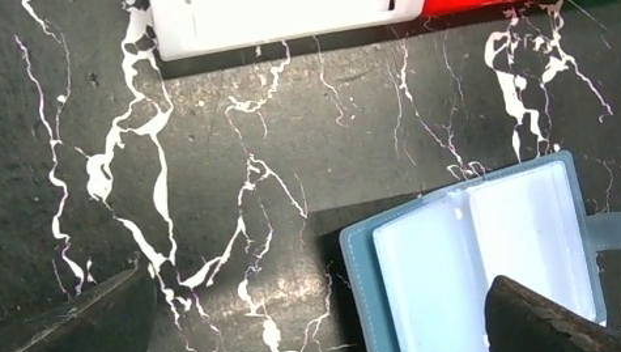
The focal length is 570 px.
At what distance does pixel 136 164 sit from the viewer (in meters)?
0.264

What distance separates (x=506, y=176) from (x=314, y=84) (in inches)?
4.52

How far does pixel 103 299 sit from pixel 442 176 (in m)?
0.218

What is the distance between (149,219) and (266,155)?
0.063 m

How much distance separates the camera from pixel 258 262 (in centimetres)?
27.7

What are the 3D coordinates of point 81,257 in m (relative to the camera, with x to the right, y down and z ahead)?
(-0.104, 0.037, 0.257)

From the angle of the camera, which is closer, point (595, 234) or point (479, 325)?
point (479, 325)

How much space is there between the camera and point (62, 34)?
258 mm

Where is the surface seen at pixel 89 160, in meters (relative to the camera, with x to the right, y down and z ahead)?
(-0.100, -0.007, 0.259)

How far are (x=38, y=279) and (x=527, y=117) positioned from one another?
26.4 cm

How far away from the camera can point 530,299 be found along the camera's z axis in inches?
4.64

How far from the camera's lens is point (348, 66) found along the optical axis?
29.1 cm

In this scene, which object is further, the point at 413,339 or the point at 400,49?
the point at 400,49

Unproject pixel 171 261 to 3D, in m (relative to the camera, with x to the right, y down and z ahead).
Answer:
(-0.065, 0.041, 0.267)

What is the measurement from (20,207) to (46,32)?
0.078m

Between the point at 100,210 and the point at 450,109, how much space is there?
0.604ft

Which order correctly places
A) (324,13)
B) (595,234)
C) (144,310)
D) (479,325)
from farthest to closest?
(595,234) → (479,325) → (324,13) → (144,310)

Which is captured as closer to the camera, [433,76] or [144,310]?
[144,310]

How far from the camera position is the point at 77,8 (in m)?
0.260

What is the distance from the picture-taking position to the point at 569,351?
3.69 inches

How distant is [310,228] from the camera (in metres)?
0.284

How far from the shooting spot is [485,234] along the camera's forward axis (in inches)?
11.67

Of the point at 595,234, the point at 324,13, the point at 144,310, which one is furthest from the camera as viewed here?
the point at 595,234
